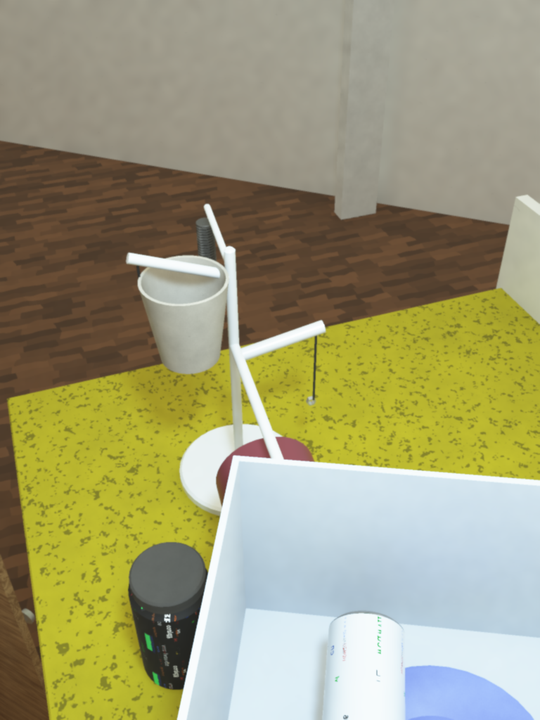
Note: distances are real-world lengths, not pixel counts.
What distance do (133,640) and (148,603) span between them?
0.490 feet

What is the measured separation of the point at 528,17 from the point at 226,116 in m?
1.29

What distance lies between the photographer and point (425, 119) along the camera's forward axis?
9.987 ft

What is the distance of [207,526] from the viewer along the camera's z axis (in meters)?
0.86

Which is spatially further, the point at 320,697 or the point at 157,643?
the point at 320,697

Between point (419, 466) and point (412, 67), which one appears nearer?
point (419, 466)

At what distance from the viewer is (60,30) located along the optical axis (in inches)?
133.35

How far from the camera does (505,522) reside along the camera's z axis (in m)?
0.65

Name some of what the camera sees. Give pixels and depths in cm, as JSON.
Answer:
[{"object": "cup", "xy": [185, 324], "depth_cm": 69.8}]

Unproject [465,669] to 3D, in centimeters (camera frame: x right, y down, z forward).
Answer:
(18.5, 29.3, 72.4)

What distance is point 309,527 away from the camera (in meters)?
0.68

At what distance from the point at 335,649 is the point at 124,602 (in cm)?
25.3

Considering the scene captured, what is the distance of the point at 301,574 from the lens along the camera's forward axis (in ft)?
2.39

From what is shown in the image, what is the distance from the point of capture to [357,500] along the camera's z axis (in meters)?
0.65

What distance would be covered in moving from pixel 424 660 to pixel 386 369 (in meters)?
0.44

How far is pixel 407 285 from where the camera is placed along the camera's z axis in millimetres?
2841

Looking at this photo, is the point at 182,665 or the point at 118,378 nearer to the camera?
the point at 182,665

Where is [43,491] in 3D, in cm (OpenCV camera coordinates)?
(-26.7, 15.5, 90.2)
